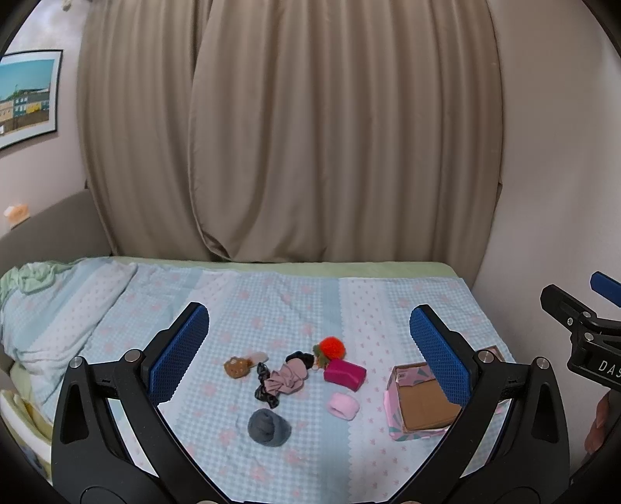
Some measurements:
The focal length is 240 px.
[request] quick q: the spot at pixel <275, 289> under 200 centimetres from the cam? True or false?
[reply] True.
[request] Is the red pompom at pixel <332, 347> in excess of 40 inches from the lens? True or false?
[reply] False.
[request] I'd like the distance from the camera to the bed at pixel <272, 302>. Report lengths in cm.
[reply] Maybe 77.7 centimetres.
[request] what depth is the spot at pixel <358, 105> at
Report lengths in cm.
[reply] The camera is 77.3 centimetres from the spot at pixel <358, 105>.
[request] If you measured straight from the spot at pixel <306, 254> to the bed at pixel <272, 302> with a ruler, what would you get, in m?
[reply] Estimated: 0.324 metres.
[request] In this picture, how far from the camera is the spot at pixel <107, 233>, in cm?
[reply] The depth is 96.5 centimetres.
